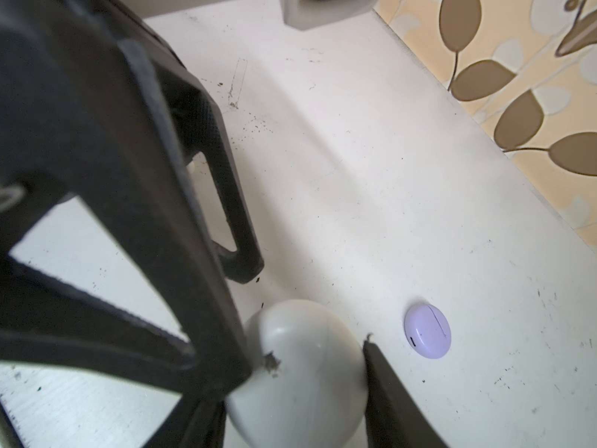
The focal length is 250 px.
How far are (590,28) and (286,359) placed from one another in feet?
2.050

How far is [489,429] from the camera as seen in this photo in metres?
0.263

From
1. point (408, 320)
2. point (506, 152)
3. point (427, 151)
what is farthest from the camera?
point (506, 152)

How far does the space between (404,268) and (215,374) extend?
0.277 meters

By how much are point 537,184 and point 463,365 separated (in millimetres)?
444

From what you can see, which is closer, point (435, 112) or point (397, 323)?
point (397, 323)

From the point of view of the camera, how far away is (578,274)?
43.5cm

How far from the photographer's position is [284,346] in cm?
7.9

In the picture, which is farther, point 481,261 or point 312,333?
point 481,261

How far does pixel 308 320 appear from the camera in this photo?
3.31 inches

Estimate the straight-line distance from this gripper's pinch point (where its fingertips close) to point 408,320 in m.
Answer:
0.211

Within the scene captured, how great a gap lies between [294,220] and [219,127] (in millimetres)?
176

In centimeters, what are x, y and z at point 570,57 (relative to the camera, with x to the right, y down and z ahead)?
(44.0, -25.3, 40.7)

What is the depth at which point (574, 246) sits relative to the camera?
465 millimetres

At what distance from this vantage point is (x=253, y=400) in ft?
0.258

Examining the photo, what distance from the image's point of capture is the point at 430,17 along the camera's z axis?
50.4 centimetres

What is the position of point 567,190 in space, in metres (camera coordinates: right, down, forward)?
(0.514, -0.060, 0.488)

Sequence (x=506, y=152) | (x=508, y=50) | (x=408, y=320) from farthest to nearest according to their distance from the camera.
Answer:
(x=506, y=152) > (x=508, y=50) > (x=408, y=320)

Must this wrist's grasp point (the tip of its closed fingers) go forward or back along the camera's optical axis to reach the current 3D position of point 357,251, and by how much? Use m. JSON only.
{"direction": "forward", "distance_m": 0.189}

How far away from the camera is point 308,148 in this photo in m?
0.316

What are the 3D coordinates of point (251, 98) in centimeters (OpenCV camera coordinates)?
(-5.9, -14.8, 31.1)

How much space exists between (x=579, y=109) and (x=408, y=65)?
288 millimetres

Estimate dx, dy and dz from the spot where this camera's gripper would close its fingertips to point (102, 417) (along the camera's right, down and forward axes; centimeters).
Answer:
(-12.5, 7.0, 6.8)

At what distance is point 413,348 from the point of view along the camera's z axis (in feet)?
0.853

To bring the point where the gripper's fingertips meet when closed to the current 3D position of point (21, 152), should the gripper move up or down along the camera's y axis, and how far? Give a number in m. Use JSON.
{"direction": "up", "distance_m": 0.057}

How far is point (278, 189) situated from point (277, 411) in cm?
21.7
